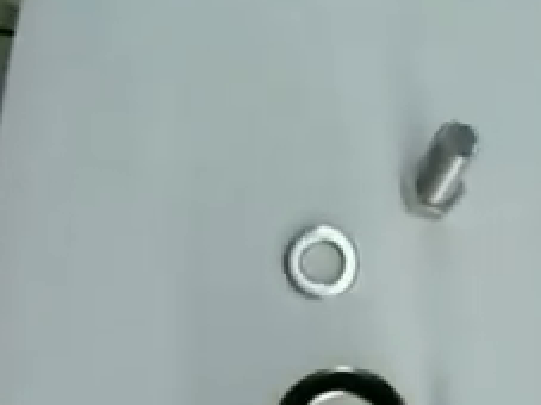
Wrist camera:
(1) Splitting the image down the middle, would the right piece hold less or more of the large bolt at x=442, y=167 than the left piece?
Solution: More
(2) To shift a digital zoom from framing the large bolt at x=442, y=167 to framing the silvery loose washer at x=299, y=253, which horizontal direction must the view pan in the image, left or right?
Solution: Left
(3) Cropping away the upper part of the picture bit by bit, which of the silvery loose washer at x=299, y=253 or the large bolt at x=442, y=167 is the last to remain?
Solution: The silvery loose washer
